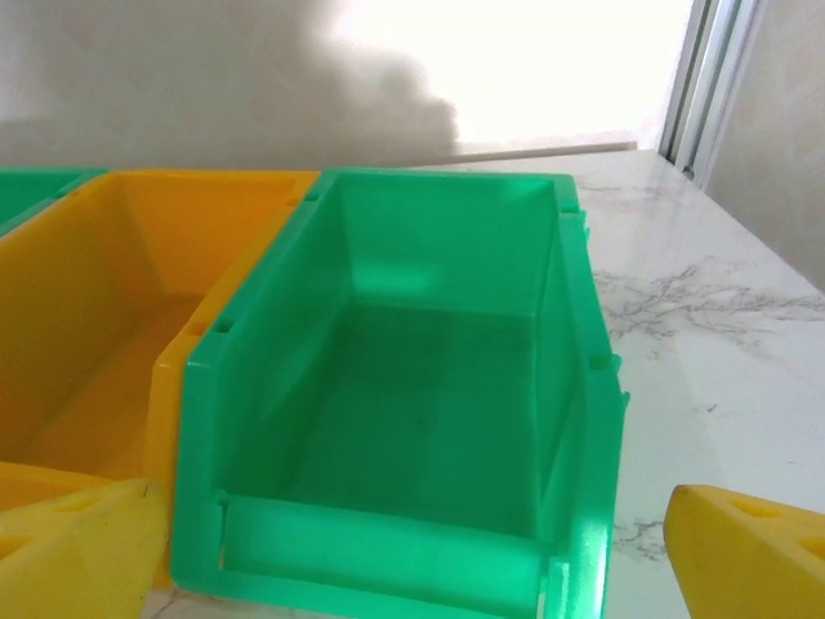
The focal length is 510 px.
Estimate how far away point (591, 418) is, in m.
0.129
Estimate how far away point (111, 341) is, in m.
0.267
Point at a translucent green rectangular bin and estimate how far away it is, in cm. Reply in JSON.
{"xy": [405, 402], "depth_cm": 23.1}
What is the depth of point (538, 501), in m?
0.188
